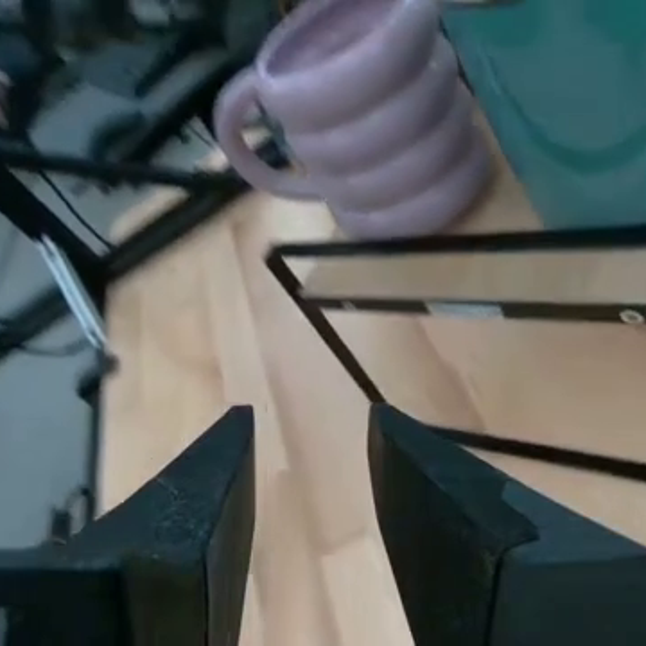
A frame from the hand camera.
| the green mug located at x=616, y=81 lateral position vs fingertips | right by 0.10 metres |
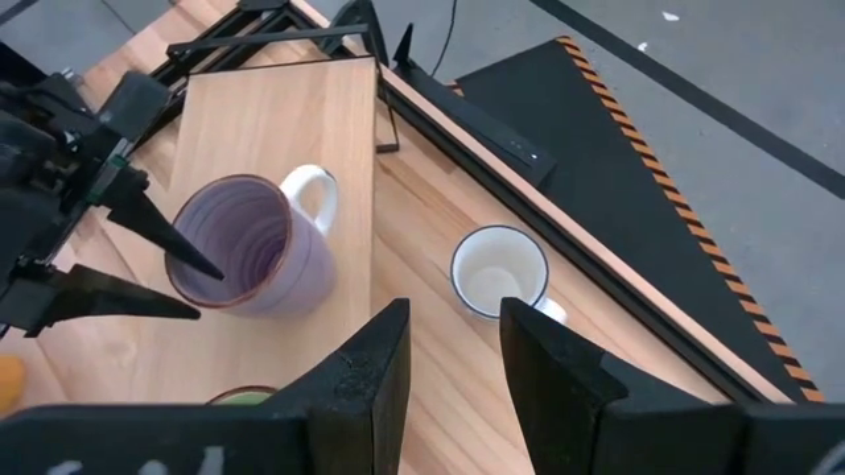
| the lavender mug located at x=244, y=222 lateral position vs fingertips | left by 0.13 metres |
